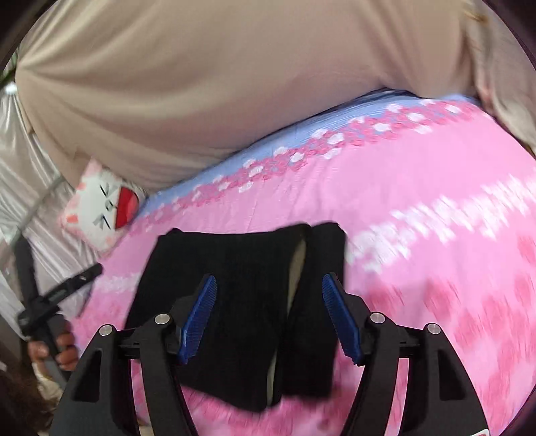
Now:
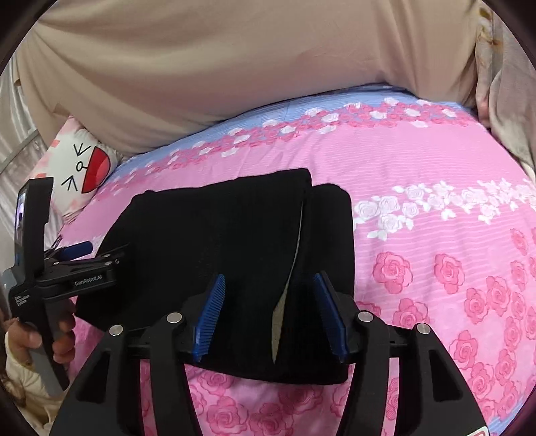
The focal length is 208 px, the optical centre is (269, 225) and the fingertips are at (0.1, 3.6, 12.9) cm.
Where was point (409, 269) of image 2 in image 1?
[402, 300]
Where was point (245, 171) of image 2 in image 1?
[259, 208]
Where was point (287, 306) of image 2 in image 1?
[282, 344]
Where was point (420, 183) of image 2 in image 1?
[419, 203]
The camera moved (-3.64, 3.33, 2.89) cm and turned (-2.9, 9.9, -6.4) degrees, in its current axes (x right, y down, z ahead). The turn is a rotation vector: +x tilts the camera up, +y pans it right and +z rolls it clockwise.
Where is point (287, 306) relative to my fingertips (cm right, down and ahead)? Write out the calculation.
In image 1: (282, 344)
Lens distortion: significant, but it mostly cancels in the depth
Without the rotation = (282, 344) rotated by (2.9, -9.9, 6.4) degrees = (234, 330)
Disparity in x = 234 - 287 = -53 px
Pixels from centre = 234 - 269 = -35 px
Depth = (focal length · move right - pixels from centre · move ahead) / disparity = (208 · (-3.64) - (-35) · 2.89) / (-53) = (-757.12 - (-101.15)) / (-53) = -655.97 / (-53) = 12.4 cm
Right of the camera ≈ 1.1 cm
Down from the camera ≈ 5.1 cm
From the fingertips = (right, down, depth) - fingertips = (1.1, 5.1, 12.4) - (0.1, 3.6, 12.9) = (1.0, 1.5, -0.5) cm
Between the fingers? maybe
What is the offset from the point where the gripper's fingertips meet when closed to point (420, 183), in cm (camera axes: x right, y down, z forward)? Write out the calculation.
In image 1: (419, 203)
Lens distortion: too large to triangulate
Estimated depth ≈ 20.4 cm
Right of the camera ≈ 18.7 cm
Down from the camera ≈ -5.1 cm
From the fingertips = (right, down, depth) - fingertips = (18.7, -5.1, 20.4) - (0.1, 3.6, 12.9) = (18.6, -8.7, 7.5) cm
Between the fingers? no
